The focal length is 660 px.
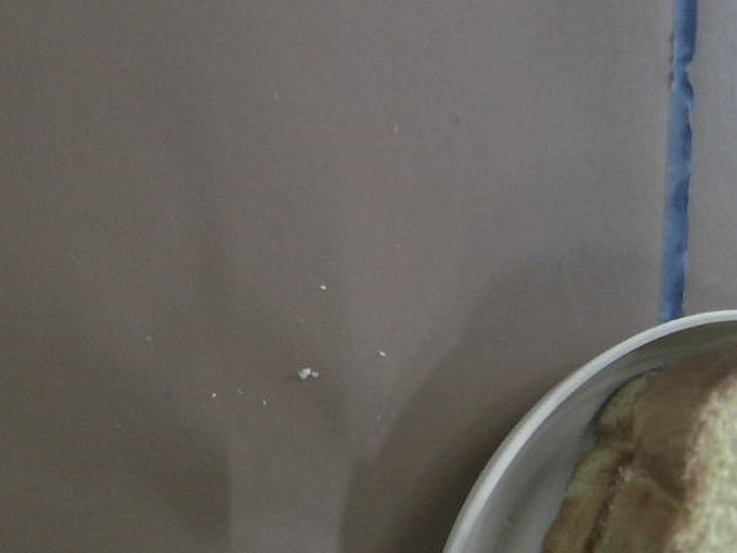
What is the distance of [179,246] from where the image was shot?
6.67 inches

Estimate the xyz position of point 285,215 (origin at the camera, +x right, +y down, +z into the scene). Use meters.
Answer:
(-0.022, -0.016, 0.177)

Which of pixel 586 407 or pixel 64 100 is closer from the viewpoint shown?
pixel 64 100

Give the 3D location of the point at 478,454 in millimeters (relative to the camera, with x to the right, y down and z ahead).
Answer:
(33, 53, 195)

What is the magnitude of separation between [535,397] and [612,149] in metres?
0.08

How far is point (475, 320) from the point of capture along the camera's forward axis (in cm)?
19.4

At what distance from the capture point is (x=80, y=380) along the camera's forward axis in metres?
0.16

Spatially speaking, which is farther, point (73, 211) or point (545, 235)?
point (545, 235)

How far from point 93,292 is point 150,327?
0.02 meters

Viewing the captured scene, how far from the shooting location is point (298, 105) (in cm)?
17.8

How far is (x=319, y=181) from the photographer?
0.18m

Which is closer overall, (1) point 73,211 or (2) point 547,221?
(1) point 73,211

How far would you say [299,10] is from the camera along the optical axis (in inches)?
6.99

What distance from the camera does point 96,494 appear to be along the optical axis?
0.17 metres

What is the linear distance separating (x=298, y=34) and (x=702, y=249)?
0.15 metres

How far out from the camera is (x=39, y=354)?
161 millimetres

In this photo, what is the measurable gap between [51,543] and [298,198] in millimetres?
106

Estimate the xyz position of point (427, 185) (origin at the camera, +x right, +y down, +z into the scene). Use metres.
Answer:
(0.017, -0.026, 0.189)

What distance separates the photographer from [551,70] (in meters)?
0.20

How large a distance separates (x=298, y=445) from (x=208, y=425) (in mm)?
25

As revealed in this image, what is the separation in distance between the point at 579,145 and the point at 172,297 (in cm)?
12.8
